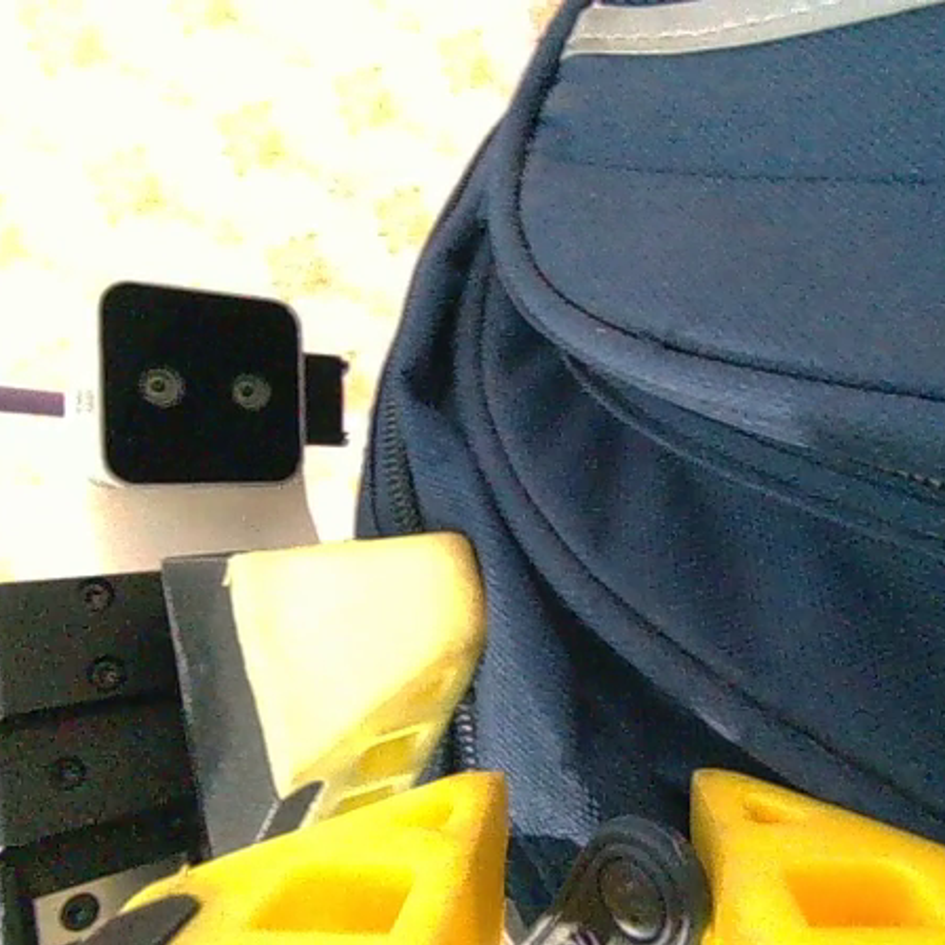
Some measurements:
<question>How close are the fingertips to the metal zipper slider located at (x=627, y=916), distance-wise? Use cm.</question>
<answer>1.4 cm</answer>
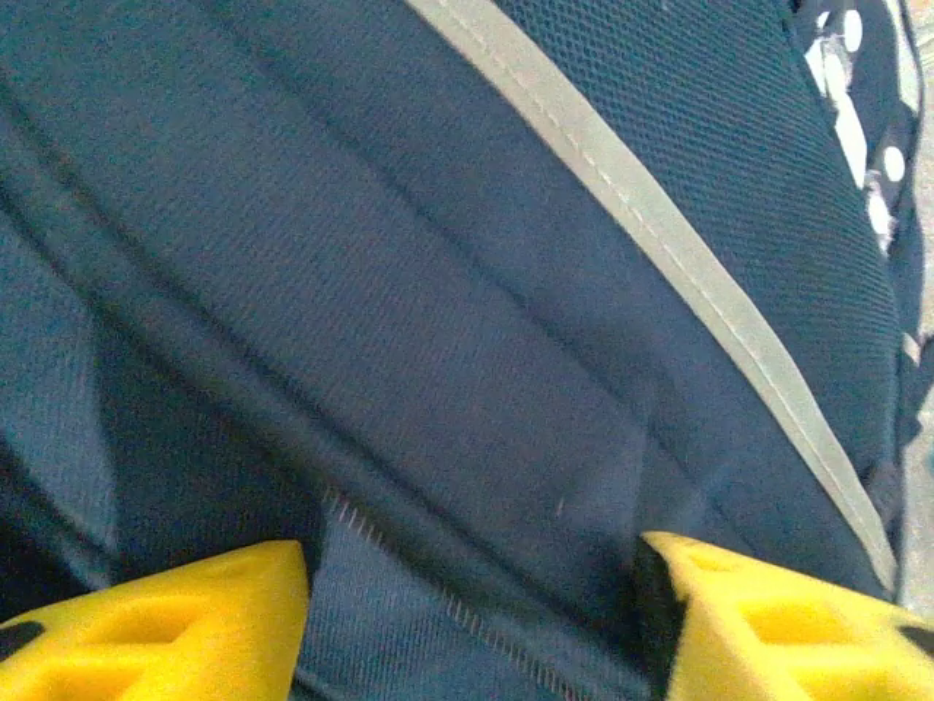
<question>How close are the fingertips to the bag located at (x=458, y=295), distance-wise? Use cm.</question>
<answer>4.4 cm</answer>
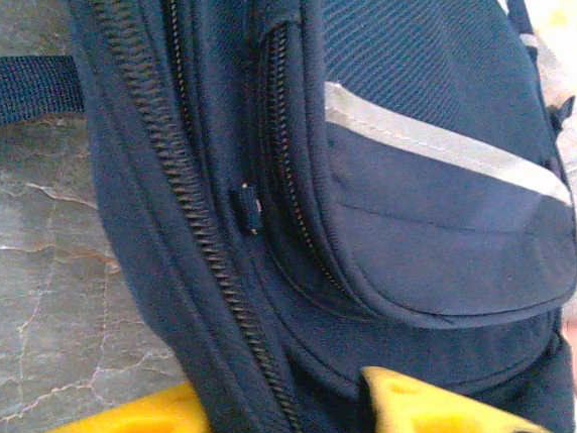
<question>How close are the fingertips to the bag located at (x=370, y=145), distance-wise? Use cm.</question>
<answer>8.7 cm</answer>
